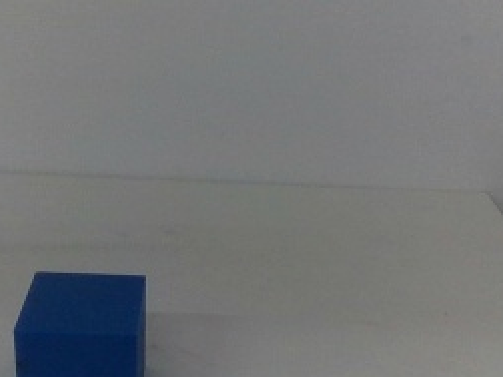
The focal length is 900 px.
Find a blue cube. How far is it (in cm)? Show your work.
Location: (80, 328)
Edge pixels: (16, 352), (144, 352)
Size in pixels = 144 - 16 = 128 px
True size ≈ 5.3 cm
Distance = focal length * true size / size in pixels = 900 * 5.3 / 128 = 37.3 cm
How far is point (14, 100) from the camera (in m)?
0.640
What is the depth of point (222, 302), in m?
0.503
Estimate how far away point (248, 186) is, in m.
0.663
